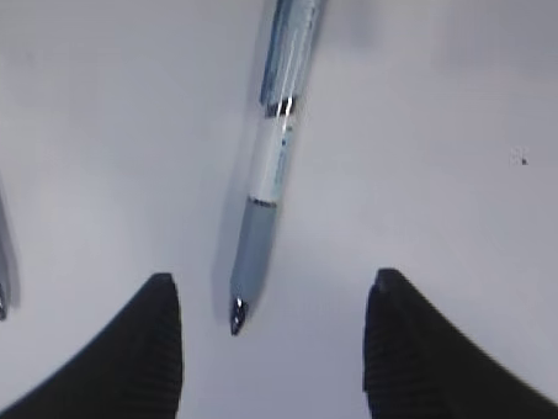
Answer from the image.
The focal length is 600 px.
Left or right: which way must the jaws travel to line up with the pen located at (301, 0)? right
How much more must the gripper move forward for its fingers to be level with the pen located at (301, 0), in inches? About 4.8 in, forward only.
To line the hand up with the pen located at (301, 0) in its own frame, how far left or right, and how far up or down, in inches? It's 0.6 in right and 1.4 in up in the gripper's frame.
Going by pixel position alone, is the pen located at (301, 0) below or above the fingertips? The pen located at (301, 0) appears above the fingertips in the picture.
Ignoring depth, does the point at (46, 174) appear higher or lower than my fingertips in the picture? In the picture, the point at (46, 174) appears higher than the fingertips.
